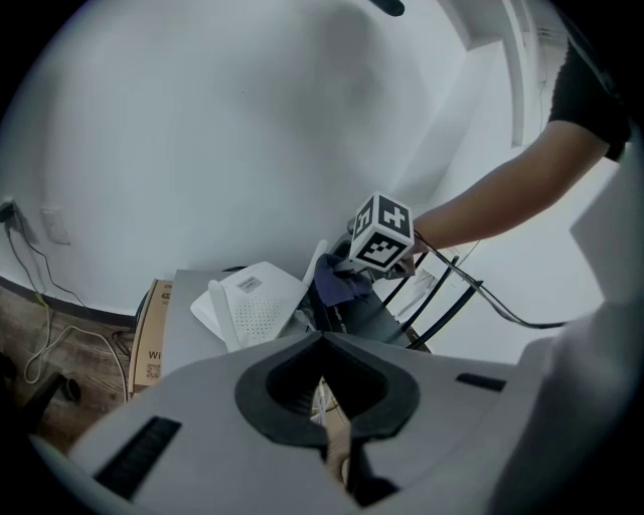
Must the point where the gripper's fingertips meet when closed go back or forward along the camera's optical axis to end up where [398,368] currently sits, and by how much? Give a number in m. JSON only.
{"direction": "back", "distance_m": 0.053}

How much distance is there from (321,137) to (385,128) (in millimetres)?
171

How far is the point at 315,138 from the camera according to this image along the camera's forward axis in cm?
25.1

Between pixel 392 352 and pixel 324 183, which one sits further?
pixel 324 183

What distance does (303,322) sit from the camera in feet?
0.81

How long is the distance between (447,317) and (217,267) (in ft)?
1.60

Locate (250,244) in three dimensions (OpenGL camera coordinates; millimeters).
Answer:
(-172, 30, -341)

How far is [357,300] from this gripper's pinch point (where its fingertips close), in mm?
221

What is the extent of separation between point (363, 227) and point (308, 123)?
22.7 centimetres

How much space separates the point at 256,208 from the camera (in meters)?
0.29

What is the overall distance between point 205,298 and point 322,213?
1.000 feet

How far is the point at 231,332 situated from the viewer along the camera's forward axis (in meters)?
0.12

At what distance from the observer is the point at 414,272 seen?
269mm

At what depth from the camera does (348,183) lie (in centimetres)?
34.8

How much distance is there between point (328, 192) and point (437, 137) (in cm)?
39.1

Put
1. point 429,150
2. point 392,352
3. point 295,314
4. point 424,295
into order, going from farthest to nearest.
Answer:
point 424,295
point 429,150
point 295,314
point 392,352

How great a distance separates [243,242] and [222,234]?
49 mm

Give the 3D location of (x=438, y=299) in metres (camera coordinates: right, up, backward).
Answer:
(0.647, -0.234, -0.714)

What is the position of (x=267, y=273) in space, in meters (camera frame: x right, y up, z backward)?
(-0.106, -0.030, -0.282)

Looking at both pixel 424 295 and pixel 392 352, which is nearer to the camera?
pixel 392 352

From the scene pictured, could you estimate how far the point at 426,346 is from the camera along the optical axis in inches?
31.50

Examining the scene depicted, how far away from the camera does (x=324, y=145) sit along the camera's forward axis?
0.27 meters

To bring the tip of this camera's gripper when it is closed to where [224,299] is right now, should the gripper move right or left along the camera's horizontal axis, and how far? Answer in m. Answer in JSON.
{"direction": "left", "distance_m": 0.087}

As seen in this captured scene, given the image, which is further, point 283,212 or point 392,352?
point 283,212

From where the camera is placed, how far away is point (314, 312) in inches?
10.93

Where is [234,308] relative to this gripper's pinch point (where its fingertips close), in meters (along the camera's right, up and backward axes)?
(-0.127, -0.016, -0.075)

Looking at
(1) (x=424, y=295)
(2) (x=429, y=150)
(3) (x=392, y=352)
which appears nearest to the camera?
(3) (x=392, y=352)
